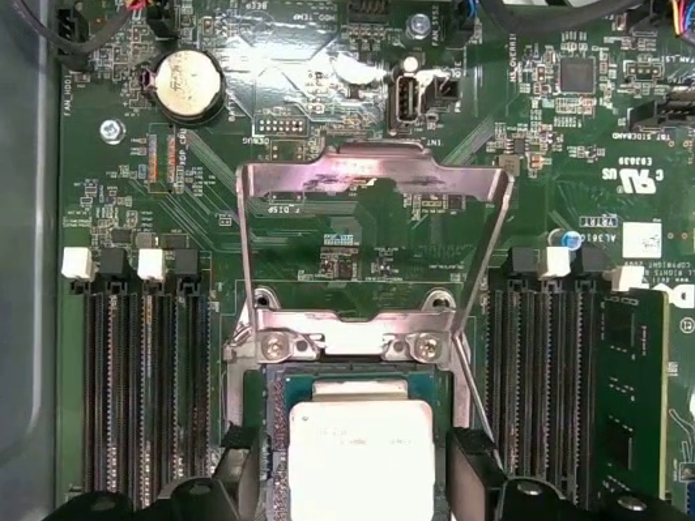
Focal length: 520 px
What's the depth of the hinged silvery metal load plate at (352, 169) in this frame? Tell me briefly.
Looks like 0.162 m.
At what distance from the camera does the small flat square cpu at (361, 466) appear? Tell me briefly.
It's 0.154 m away.
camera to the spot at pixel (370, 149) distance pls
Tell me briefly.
I'd estimate 0.161 m.
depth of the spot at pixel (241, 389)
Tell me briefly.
Depth: 0.160 m.
